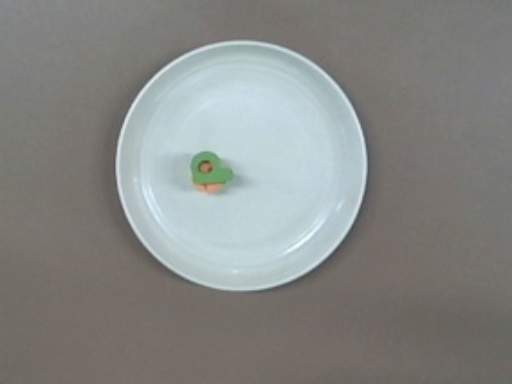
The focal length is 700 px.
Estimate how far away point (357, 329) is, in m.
0.606
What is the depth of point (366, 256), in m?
0.593
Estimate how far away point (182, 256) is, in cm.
58.3
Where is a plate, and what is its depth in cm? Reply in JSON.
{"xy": [251, 103], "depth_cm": 56.5}
